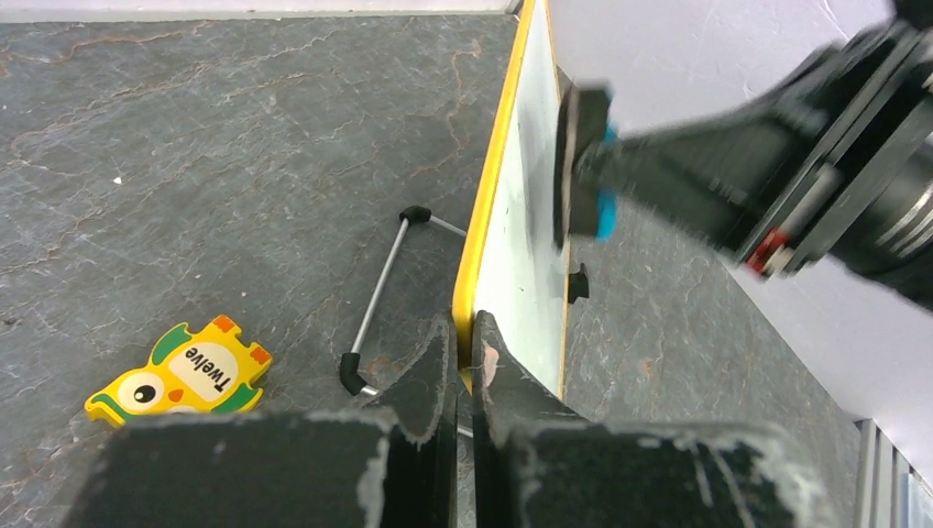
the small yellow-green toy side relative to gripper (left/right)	left
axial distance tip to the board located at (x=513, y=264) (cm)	4.2
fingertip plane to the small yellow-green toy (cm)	2.7
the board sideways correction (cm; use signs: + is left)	-1.8
